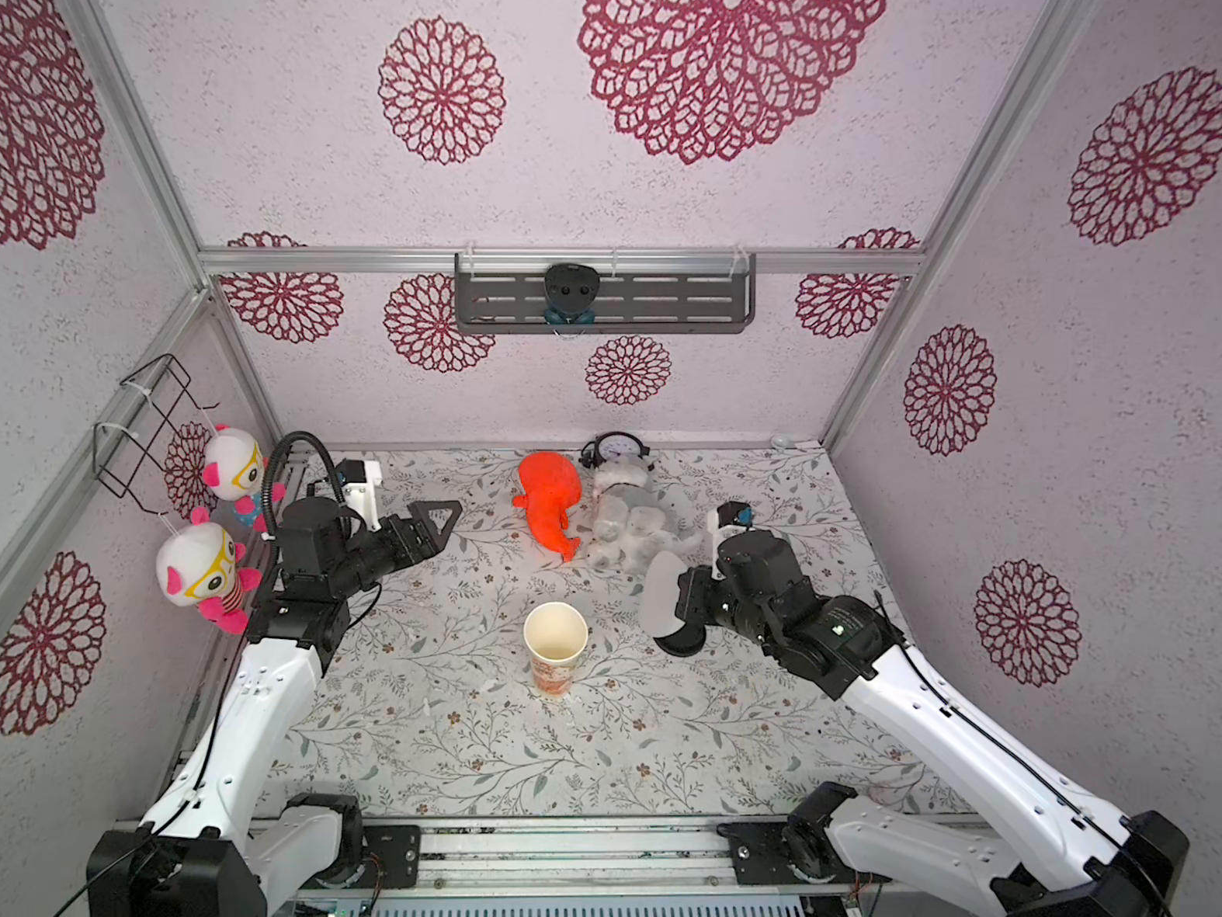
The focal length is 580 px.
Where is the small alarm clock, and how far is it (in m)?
(607, 445), 1.216 m
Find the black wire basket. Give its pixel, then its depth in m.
(133, 448), 0.769 m
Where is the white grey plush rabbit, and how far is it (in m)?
(631, 529), 0.969 m
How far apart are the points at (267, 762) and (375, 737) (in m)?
0.400
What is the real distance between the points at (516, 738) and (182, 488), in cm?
66.8
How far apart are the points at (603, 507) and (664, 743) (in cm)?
38.4
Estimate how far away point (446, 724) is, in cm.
87.1
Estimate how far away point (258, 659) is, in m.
0.526
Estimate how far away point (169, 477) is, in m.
0.907
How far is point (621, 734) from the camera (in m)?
0.860
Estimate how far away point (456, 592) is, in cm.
101.3
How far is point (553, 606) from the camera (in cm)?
80.6
